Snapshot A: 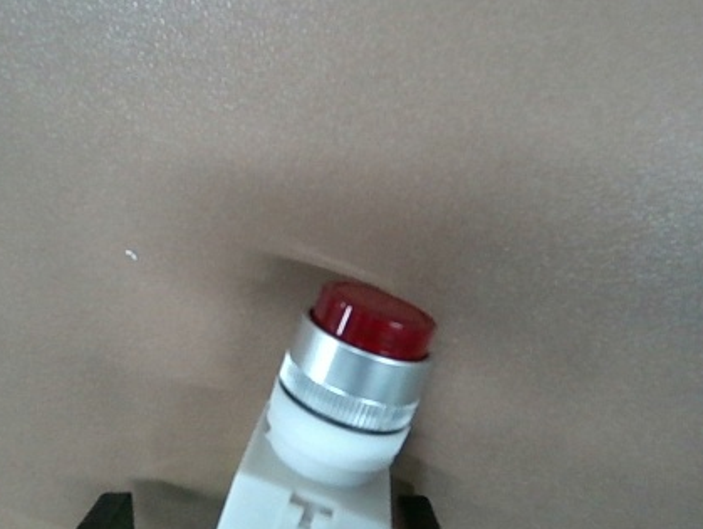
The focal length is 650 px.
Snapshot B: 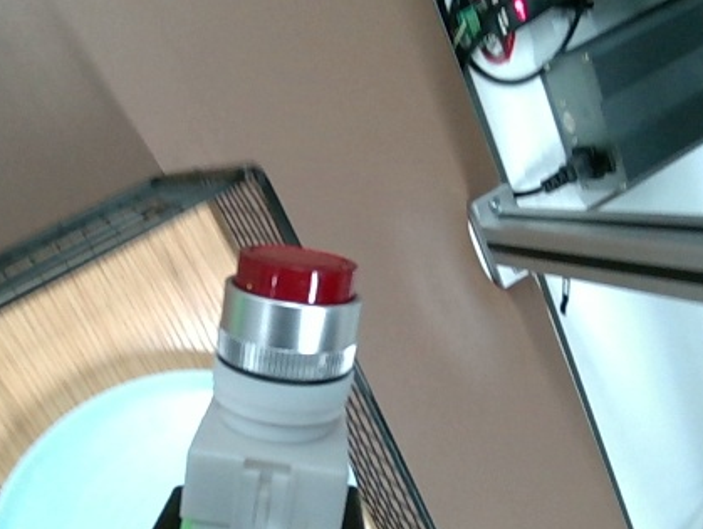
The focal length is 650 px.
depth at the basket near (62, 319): 29 centimetres
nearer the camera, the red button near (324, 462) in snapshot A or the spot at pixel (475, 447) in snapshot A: the red button near (324, 462) in snapshot A
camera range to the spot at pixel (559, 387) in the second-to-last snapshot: 15 centimetres
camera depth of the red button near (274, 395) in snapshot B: 12 centimetres
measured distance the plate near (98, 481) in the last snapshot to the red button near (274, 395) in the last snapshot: 23 centimetres
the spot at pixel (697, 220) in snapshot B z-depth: 40 centimetres
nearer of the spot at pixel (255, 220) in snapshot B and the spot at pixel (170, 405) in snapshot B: the spot at pixel (255, 220) in snapshot B
